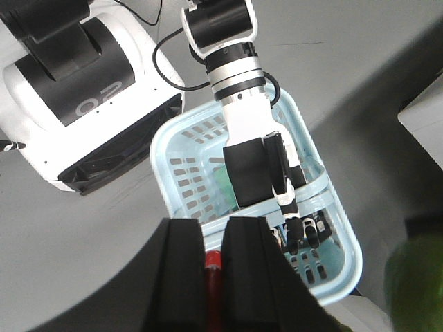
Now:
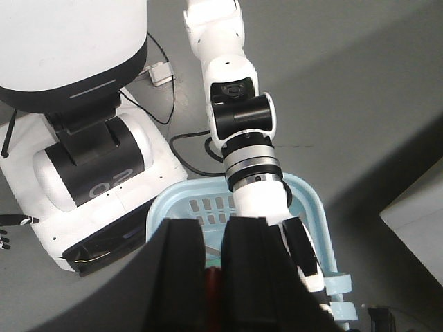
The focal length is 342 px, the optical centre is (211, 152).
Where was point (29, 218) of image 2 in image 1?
[13, 143]
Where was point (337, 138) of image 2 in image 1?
[349, 31]
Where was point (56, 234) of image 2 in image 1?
[47, 157]
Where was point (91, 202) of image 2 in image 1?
[79, 120]
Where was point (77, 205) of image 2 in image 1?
[65, 124]
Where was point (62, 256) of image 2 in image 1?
[58, 179]
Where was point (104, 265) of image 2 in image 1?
[105, 183]
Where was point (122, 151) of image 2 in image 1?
[106, 60]
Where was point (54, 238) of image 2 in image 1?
[45, 161]
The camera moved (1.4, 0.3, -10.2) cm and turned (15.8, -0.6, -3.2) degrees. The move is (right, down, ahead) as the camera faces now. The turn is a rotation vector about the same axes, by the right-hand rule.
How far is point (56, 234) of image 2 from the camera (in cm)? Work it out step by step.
Match in image 1: (47, 157)
Lens distortion: small
Without the rotation = (47, 157) rotated by (-15.8, 0.6, 3.2) degrees = (42, 244)
Shift in x = 42 - 56 = -14 px
Pixels from centre = 42 - 211 = -169 px
Depth = (focal length * move right - pixels from centre * move ahead) / shift = (342 * 1.4 - (-169) * (-10.2)) / (-14) = (478.8 - 1723.8) / (-14) = -1245 / (-14) = 88.9 cm
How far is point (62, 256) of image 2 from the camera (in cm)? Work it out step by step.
Match in image 1: (58, 179)
Lens distortion: small
Without the rotation = (58, 179) rotated by (-15.8, 0.6, 3.2) degrees = (49, 269)
Shift in x = 49 - 62 = -13 px
Pixels from centre = 49 - 211 = -162 px
Depth = (focal length * move right - pixels from centre * move ahead) / shift = (342 * 1.4 - (-162) * (-10.2)) / (-13) = (478.8 - 1652.4) / (-13) = -1173.6 / (-13) = 90.3 cm
